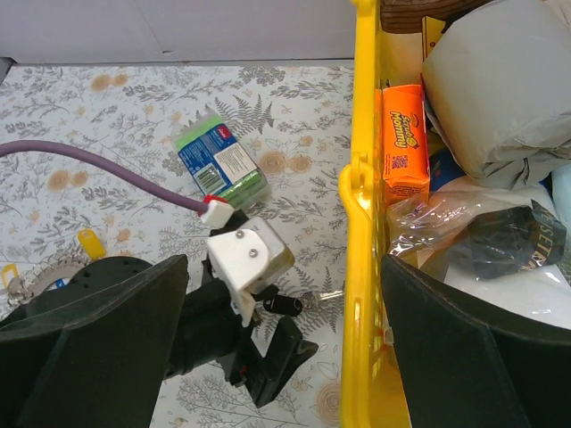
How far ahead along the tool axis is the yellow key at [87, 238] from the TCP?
about 20.2 centimeters
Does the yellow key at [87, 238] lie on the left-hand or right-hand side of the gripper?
left
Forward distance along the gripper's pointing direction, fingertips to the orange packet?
about 17.6 centimeters
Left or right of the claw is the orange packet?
right
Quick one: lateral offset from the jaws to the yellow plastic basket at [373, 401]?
4.4 centimeters to the right
